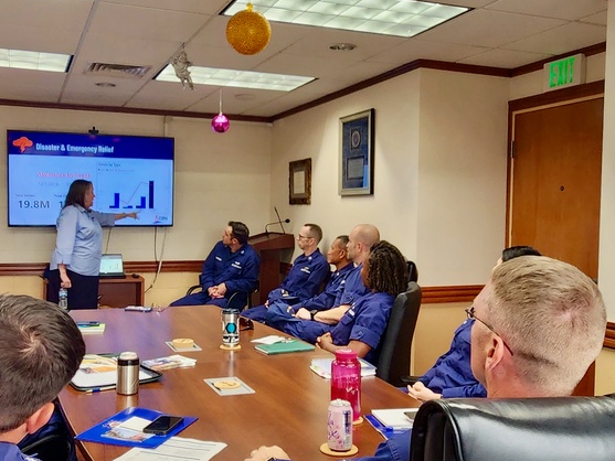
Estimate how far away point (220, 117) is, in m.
5.21
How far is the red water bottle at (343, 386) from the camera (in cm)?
193.1
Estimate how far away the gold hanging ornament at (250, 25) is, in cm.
267.6
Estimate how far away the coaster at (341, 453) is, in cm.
171.7
